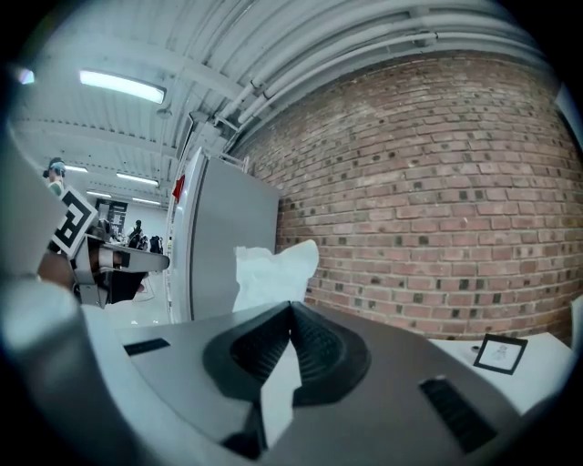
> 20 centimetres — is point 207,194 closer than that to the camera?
No.
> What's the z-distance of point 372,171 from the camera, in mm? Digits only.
610
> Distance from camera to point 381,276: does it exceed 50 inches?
No.
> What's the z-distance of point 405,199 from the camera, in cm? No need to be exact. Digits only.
50
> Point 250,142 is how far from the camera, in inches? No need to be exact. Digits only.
62
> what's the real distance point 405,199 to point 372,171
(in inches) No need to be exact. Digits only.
9
